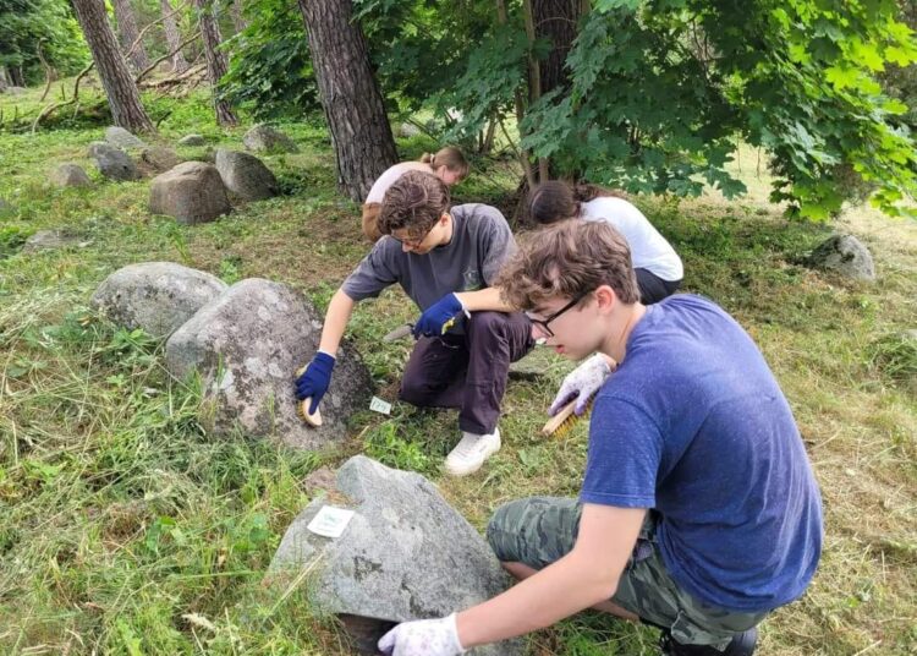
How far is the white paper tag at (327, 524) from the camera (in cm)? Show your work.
Opposite edges: (306, 529), (354, 511)
Real size ≈ 16.3 cm
Size in pixels = √((354 − 306)² + (529 − 511)²) = 51 px
Focal length ≈ 580 px
Distance from the camera = focal length × real size ÷ size in pixels = 580 × 16.3 ÷ 51 = 185.4 cm
